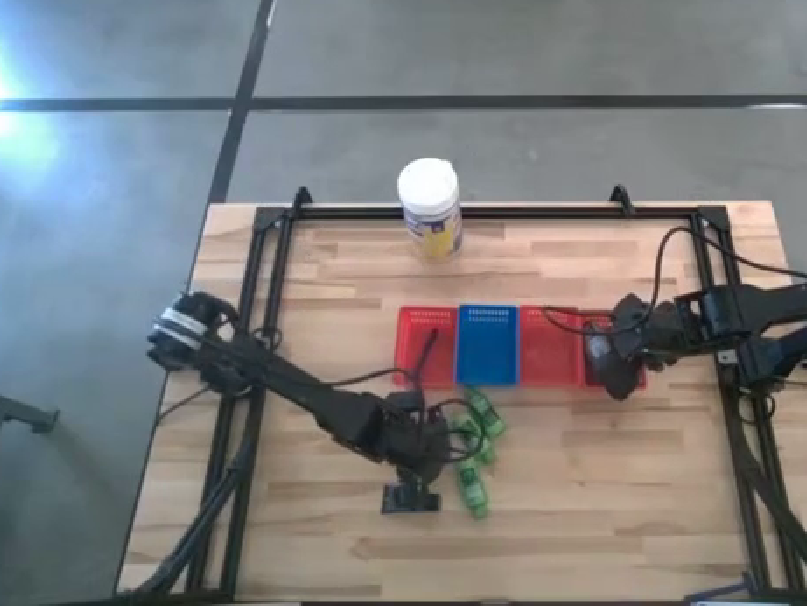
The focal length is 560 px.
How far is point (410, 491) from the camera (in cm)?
86.7
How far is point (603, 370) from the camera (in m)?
0.82
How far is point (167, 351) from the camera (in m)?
0.66
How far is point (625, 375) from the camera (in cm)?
82.1
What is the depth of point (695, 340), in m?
0.72
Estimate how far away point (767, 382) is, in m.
0.90
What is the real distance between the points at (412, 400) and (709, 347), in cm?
47.8
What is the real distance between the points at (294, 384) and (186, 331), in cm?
14.2
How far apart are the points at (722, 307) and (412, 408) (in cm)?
50.7
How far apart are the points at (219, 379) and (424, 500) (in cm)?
37.4
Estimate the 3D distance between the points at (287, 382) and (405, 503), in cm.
29.7
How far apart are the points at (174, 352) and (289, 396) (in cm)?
14.5
